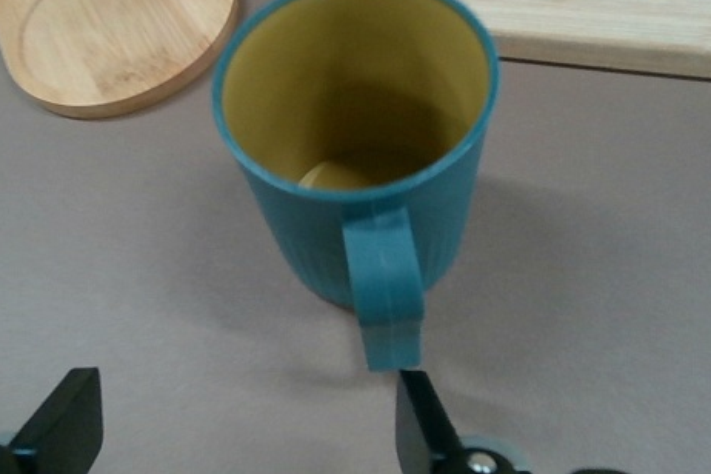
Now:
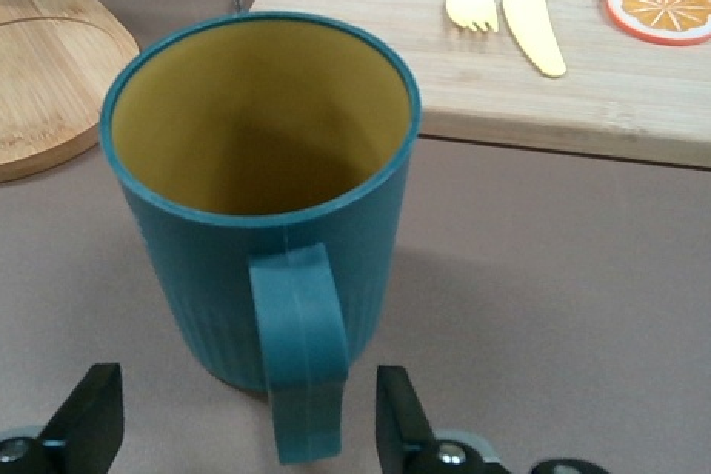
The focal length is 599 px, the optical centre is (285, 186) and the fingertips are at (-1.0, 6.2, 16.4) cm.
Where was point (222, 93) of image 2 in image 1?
[315, 49]
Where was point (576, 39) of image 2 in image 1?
out of view
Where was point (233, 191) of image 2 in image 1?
[327, 133]
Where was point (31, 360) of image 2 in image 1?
[161, 274]
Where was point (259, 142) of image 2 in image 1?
[350, 87]
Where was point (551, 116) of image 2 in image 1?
[650, 39]
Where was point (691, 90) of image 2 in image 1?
out of view
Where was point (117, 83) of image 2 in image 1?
[223, 56]
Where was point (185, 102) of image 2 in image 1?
[282, 60]
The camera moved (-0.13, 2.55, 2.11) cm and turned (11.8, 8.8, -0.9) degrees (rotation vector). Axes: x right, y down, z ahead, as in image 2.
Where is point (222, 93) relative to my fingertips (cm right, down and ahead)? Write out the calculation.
Same point in image 1: (315, 49)
Lens distortion: small
Corrected for the turn = (315, 49) rotated by (-11.8, -8.8, 0.9) degrees = (224, 174)
Shift in y = 174 − 93 = 81 px
Pixels from centre = 174 − 186 = -12 px
Depth = (focal length × move down − pixels from centre × move ahead) ÷ shift = (599 × 2.55 − (-12) × 2.11) ÷ 81 = (1527.45 − (-25.32)) ÷ 81 = 1552.77 ÷ 81 = 19.2 cm
Right of the camera = (x − centre x) × depth ÷ focal length = (222 − 285) × 19.2 ÷ 599 = -2.0 cm
Down from the camera = (y − centre y) × depth ÷ focal length = (93 − 186) × 19.2 ÷ 599 = -3.0 cm
Offset = (right, down, depth) − fingertips = (-2.0, -3.0, 19.2) − (-1.0, 6.2, 16.4) = (-1.0, -9.2, 2.8) cm
Between the fingers? no
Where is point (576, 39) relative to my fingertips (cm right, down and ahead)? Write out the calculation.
Same point in image 1: out of view, so can't triangulate
Depth ≈ 30.3 cm
Right of the camera ≈ 14.9 cm
Down from the camera ≈ -7.5 cm
Offset = (right, down, depth) − fingertips = (14.9, -7.5, 30.3) − (-1.0, 6.2, 16.4) = (15.9, -13.7, 13.9) cm
Between the fingers? no
